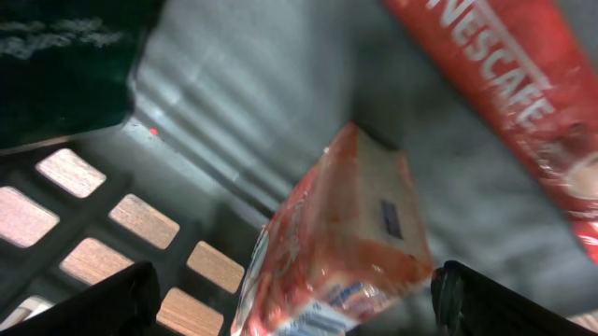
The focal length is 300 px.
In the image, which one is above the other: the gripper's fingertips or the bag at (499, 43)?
the bag at (499, 43)
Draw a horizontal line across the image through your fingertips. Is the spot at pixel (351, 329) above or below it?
below
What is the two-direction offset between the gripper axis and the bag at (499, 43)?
5.2 cm to the right and 6.7 cm up
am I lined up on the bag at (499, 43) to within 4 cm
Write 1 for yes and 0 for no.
0
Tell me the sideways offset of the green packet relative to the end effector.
6.0 cm to the left
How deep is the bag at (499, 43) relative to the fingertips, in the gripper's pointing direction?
1.2 cm
